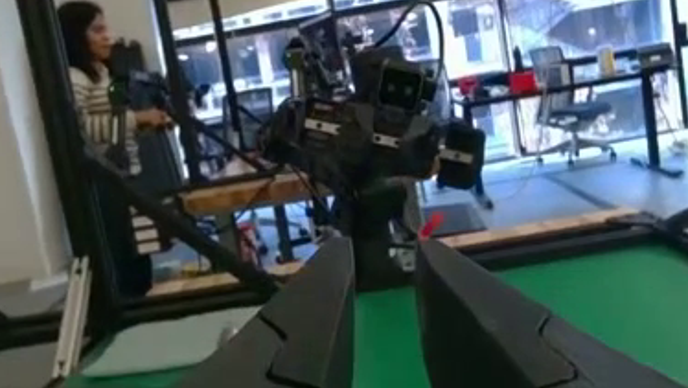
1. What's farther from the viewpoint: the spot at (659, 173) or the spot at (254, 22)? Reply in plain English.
Of the pair the spot at (659, 173) and the spot at (254, 22), the one farther out is the spot at (254, 22).
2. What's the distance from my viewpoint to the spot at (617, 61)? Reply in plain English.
The camera depth at the spot at (617, 61) is 15 ft.
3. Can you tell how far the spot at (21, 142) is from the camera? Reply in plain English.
The estimated depth of the spot at (21, 142) from the camera is 13 ft.
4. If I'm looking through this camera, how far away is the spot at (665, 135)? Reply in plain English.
In camera coordinates, the spot at (665, 135) has a depth of 15 ft.
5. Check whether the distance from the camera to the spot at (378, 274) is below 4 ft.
Yes
